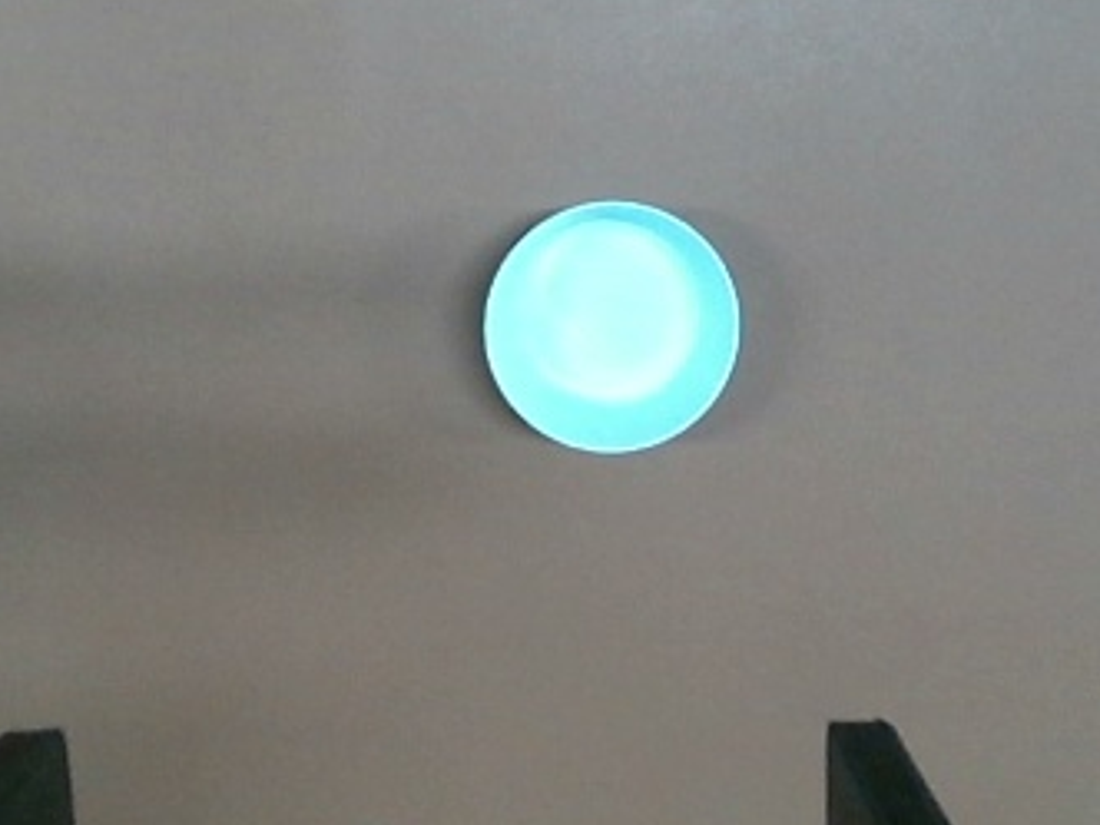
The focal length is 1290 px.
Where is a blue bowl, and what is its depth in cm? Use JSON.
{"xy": [611, 316], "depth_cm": 63.0}
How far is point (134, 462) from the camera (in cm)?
65.1
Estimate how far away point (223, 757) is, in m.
0.675
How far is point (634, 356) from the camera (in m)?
0.633
